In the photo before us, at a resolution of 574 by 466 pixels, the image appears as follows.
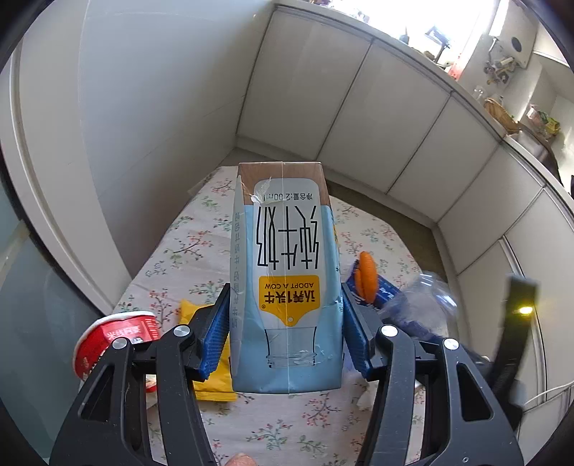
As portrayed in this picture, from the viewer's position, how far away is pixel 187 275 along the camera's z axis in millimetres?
296

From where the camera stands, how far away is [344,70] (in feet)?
2.174

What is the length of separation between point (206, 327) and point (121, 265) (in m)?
0.258

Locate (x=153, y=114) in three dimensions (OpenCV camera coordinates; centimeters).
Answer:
(-26.6, -23.9, 33.0)

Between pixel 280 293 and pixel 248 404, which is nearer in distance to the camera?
pixel 280 293

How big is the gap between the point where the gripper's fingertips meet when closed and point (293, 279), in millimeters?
36

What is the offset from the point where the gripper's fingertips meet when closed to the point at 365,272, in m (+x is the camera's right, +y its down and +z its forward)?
(0.114, 0.020, 0.175)

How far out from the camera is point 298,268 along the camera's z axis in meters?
0.100

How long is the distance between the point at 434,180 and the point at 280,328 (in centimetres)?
114.7

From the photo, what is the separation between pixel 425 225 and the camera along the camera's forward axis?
1125mm

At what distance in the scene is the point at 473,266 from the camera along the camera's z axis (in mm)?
732

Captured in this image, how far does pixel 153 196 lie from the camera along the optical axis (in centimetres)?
46.9

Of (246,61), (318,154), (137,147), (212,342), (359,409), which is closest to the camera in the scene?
(212,342)

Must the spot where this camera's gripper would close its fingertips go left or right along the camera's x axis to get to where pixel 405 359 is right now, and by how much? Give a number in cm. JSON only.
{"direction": "right", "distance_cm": 4.1}

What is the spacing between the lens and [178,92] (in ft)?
1.220

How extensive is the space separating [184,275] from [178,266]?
0.062ft

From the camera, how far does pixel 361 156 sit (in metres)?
0.924

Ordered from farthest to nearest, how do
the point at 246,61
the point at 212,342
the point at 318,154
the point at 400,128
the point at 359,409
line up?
the point at 318,154 → the point at 400,128 → the point at 246,61 → the point at 359,409 → the point at 212,342

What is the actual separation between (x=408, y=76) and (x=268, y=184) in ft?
3.024

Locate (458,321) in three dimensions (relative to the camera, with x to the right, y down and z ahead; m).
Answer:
(0.785, 0.398, 0.729)

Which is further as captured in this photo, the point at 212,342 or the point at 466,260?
the point at 466,260

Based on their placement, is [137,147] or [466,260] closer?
[137,147]

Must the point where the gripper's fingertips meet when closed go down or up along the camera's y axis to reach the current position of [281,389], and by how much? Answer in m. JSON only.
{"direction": "down", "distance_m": 0.033}

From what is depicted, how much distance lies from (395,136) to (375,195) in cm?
33.3

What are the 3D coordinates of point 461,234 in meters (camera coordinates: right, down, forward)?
(0.879, -0.003, 0.866)

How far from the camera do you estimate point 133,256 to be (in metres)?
0.454

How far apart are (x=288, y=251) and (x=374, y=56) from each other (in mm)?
911
